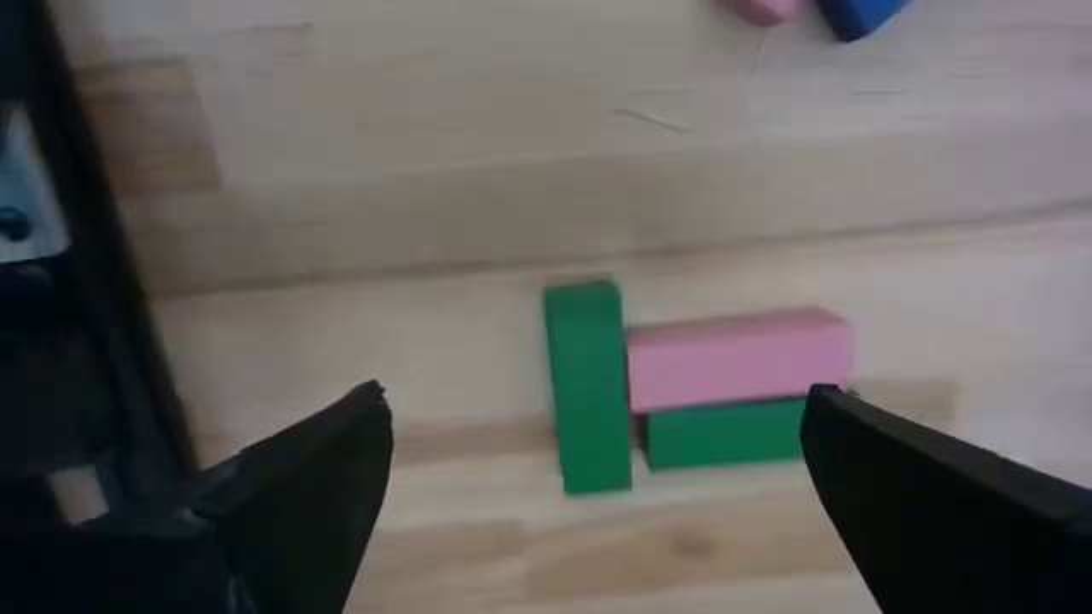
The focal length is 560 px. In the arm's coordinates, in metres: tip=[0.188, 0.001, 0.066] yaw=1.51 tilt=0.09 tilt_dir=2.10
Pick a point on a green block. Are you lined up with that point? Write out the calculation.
Green block: pixel (586, 331)
Where the gripper would land: (568, 308)
Error right in the picture ≈ 0.005 m
Error up in the picture ≈ -0.008 m
Picture right, in the arm's axes = (cos(yaw), sin(yaw)) = (cos(1.51), sin(1.51)) = (0.061, 0.998)
Picture up, in the arm's axes = (-sin(yaw), cos(yaw)) = (-0.998, 0.061)
Move = error right * picture right + error up * picture up = 0.005 * (0.061, 0.998) + (-0.008) * (-0.998, 0.061) = (0.008, 0.005) m
Target = tip + move = (0.188, 0.001) + (0.008, 0.005) = (0.196, 0.006) m
Distance to move = sqrt(0.008^2 + 0.005^2) = 0.009 m
Lined up (within 0.02 m)? 0.009 < 0.02, so yes
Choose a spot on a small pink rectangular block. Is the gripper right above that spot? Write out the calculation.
Small pink rectangular block: pixel (753, 357)
Where the gripper would land: (568, 308)
Error right in the picture ≈ 0.060 m
Error up in the picture ≈ -0.016 m
Picture right, in the arm's axes = (cos(yaw), sin(yaw)) = (cos(1.51), sin(1.51)) = (0.061, 0.998)
Picture up, in the arm's axes = (-sin(yaw), cos(yaw)) = (-0.998, 0.061)
Move = error right * picture right + error up * picture up = 0.060 * (0.061, 0.998) + (-0.016) * (-0.998, 0.061) = (0.020, 0.059) m
Target = tip + move = (0.188, 0.001) + (0.020, 0.059) = (0.208, 0.060) m
Distance to move = sqrt(0.020^2 + 0.059^2) = 0.062 m
Lined up (within 0.02 m)? 0.062 >= 0.02, so no
